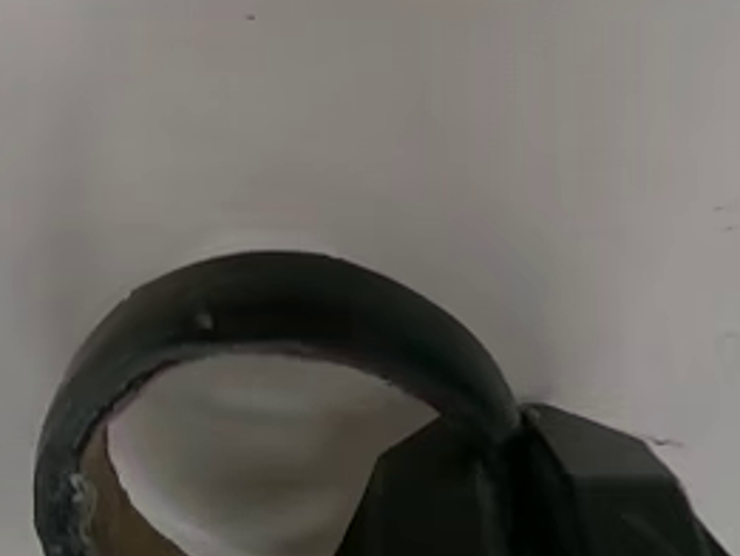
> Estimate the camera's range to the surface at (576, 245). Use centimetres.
The surface at (576, 245) sits about 9.2 centimetres away.
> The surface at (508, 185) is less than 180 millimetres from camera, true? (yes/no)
Yes.
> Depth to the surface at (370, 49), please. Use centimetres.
It's 8.4 centimetres away.
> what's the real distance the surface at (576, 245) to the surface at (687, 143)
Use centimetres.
Roughly 1.2 centimetres.
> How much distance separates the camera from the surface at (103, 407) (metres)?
Around 0.089 metres.
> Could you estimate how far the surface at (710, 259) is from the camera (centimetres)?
Approximately 9.2 centimetres.
